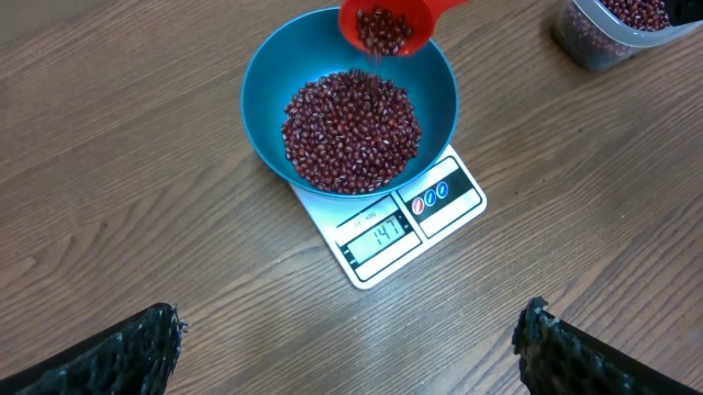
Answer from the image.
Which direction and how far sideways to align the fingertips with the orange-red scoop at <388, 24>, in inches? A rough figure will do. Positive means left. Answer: -1
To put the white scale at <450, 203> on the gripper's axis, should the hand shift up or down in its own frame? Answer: down
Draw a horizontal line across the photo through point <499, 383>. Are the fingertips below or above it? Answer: above
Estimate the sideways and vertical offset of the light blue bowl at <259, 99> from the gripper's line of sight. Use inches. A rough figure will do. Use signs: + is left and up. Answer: +3, +1
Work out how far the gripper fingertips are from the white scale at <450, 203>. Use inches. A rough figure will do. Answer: 10
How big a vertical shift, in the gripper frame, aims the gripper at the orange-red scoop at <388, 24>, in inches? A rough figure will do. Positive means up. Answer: +3
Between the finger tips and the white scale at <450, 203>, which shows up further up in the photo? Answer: the white scale at <450, 203>
